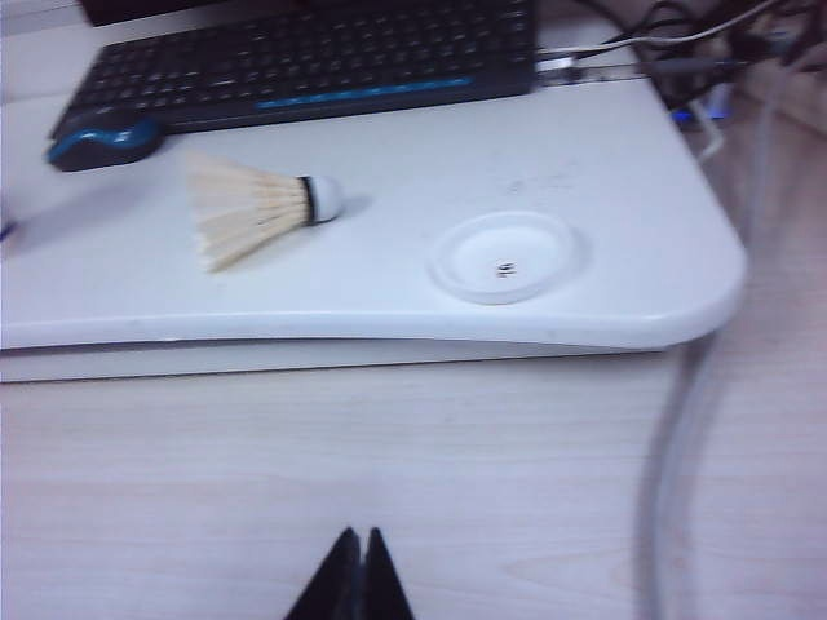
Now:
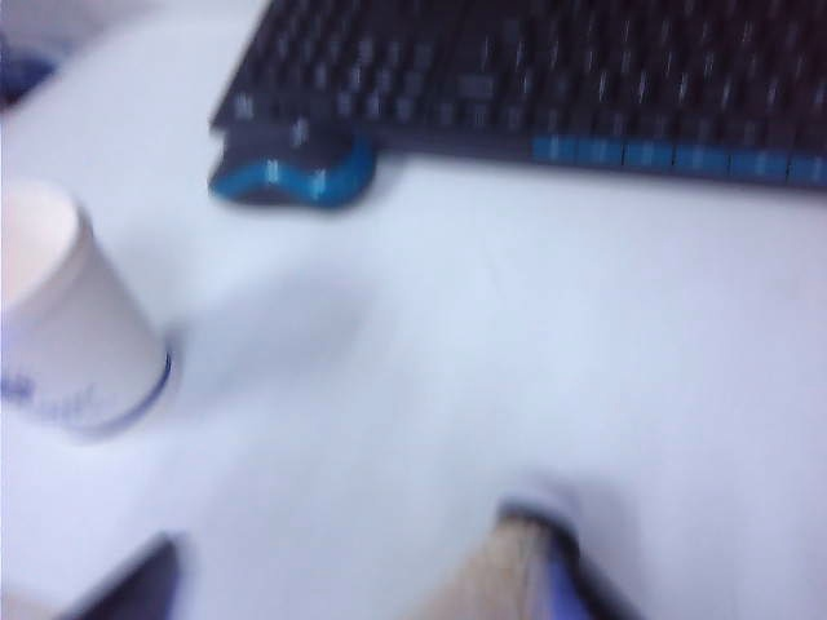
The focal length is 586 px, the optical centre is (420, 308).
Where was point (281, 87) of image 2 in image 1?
[99, 104]
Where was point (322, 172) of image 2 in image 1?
[122, 130]
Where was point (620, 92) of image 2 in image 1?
[305, 73]
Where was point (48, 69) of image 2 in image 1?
out of view
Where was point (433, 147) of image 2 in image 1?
[197, 115]
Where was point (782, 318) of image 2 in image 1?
[379, 149]
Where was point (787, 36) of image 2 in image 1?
[393, 38]
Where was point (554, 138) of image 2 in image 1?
[267, 97]
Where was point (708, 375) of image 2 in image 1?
[338, 174]
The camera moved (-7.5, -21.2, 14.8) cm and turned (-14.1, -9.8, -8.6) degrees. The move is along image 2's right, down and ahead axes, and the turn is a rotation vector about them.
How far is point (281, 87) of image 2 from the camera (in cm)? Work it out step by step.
In image 1: (99, 104)
Lens distortion: small
With the camera's turn undone = (99, 104) rotated by (14.1, 9.8, 8.6) degrees = (233, -96)
Parallax in y = -96 - 87 = -183 px
Pixels from centre = -96 - 308 = -404 px
Depth = (focal length * move down - pixels from centre * move ahead) / parallax = (586 * (-21.2) - (-404) * 14.8) / (-183) = (-12423.2 - (-5979.2)) / (-183) = -6444 / (-183) = 35.2 cm
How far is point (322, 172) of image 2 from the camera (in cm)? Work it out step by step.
In image 1: (122, 130)
Lens distortion: small
With the camera's turn undone = (122, 130) rotated by (14.1, 9.8, 8.6) degrees = (254, -64)
Parallax in y = -64 - 172 = -236 px
Pixels from centre = -64 - 308 = -372 px
Depth = (focal length * move down - pixels from centre * move ahead) / parallax = (586 * (-21.2) - (-372) * 14.8) / (-236) = (-12423.2 - (-5505.6)) / (-236) = -6917.6 / (-236) = 29.3 cm
